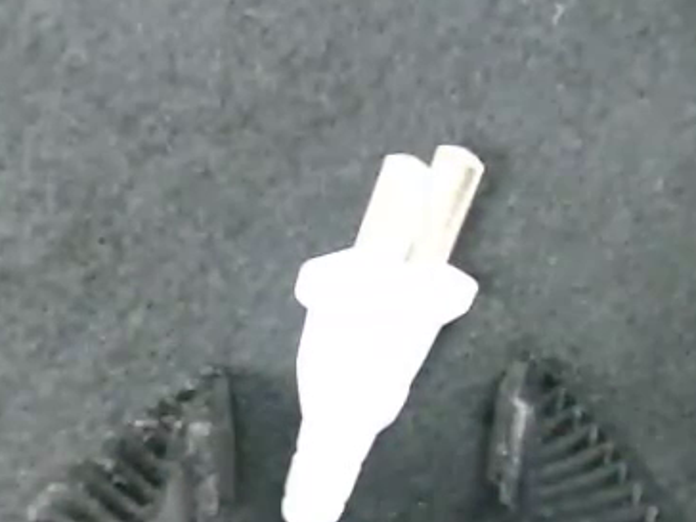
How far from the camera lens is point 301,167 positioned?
112 mm

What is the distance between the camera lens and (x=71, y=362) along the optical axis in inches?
4.61

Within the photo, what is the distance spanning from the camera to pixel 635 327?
121mm

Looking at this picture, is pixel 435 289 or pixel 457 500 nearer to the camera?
pixel 435 289

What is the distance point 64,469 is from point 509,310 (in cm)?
6.6

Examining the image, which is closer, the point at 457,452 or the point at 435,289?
the point at 435,289

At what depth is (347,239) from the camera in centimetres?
11.5

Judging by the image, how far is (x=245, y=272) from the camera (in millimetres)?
115

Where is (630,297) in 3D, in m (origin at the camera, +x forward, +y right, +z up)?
(0.120, 0.038, -0.005)

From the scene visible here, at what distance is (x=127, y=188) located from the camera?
11.1 cm

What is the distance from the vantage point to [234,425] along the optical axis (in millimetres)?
121

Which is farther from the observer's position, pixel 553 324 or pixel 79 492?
pixel 553 324

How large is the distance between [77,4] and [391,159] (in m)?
0.042

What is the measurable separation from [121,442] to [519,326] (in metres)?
0.055

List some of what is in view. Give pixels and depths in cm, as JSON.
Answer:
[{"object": "white two-prong plug", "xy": [379, 318], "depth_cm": 10.0}]

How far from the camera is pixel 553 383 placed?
0.114 metres

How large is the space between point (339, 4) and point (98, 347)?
5.5cm

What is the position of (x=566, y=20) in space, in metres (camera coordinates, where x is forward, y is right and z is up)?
(0.109, 0.027, 0.029)
